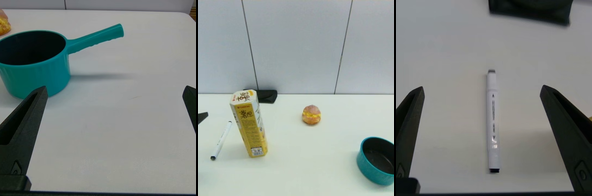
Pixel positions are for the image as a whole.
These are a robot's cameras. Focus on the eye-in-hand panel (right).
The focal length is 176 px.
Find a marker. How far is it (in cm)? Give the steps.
Position in the image: (492, 122)
Opposite edges: (490, 69), (494, 172)
Size in pixels = √((494 − 490)² + (172 − 69)²) = 103 px
Real size ≈ 16.2 cm
Distance from the camera = focal length × real size / size in pixels = 176 × 16.2 / 103 = 27.7 cm
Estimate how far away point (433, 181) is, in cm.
22.7
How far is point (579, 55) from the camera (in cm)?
33.9
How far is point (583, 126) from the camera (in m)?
0.09
